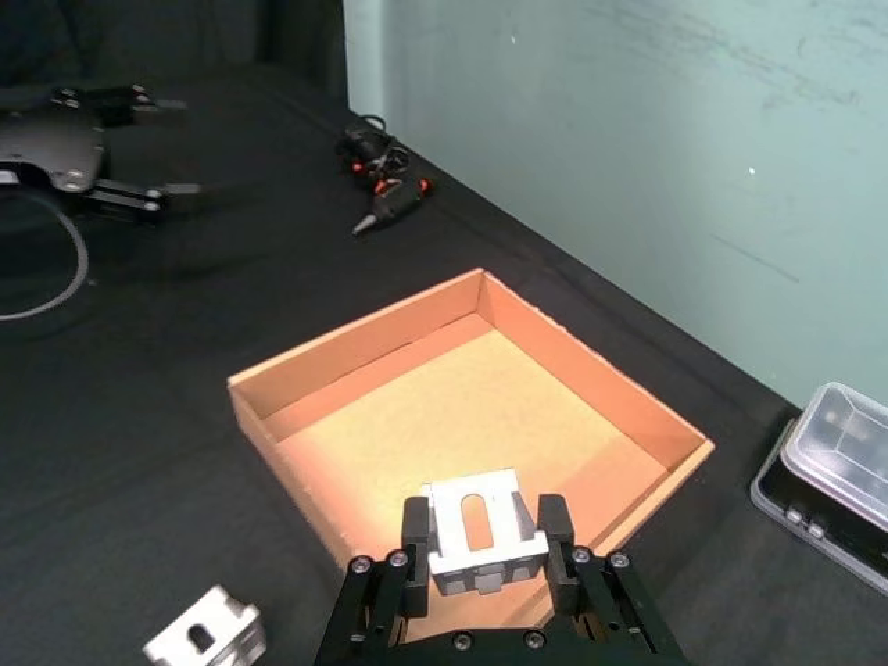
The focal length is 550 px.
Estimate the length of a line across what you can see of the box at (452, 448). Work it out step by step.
Actual size ~ 21.1 cm
Endpoints: (305, 514), (622, 373)
Size in the image = sqrt((622 - 305)**2 + (514 - 373)**2) = 347 px
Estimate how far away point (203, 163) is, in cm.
55.9
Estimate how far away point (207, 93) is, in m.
0.68
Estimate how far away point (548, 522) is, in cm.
15.0
